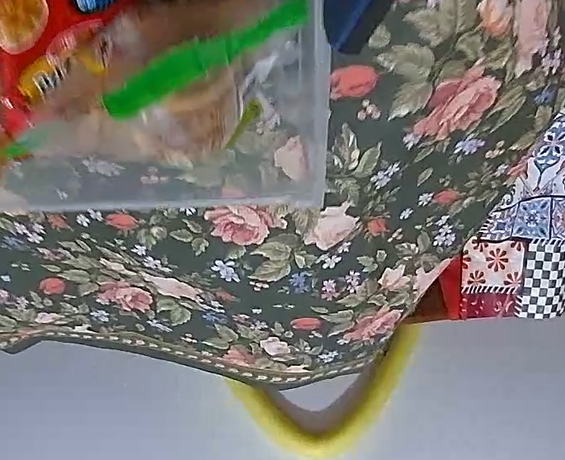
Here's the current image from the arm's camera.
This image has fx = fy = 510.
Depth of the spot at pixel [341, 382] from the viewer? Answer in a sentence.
Along the camera's viewing axis, the spot at pixel [341, 382] is 135.0 cm out.

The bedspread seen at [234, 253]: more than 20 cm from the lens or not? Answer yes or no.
yes

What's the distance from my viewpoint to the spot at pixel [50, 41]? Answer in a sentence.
Seen from the camera, the spot at pixel [50, 41] lies at a depth of 16.4 cm.

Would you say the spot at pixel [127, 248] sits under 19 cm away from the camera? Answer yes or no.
no

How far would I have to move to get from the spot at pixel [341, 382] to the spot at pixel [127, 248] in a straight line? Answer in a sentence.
The 3D distance between the spot at pixel [341, 382] and the spot at pixel [127, 248] comes to 107.9 cm.

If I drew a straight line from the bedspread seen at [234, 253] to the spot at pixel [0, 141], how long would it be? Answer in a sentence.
The straight-line distance between the bedspread seen at [234, 253] and the spot at pixel [0, 141] is 21.8 cm.

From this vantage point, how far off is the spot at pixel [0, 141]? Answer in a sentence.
Looking through the camera, the spot at pixel [0, 141] is about 19.4 cm away.

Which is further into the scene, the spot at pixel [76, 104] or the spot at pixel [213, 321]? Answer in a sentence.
Comparing the spot at pixel [76, 104] with the spot at pixel [213, 321], the object at greater depth is the spot at pixel [213, 321].

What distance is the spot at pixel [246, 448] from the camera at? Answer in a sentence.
The spot at pixel [246, 448] is at a depth of 125.1 cm.

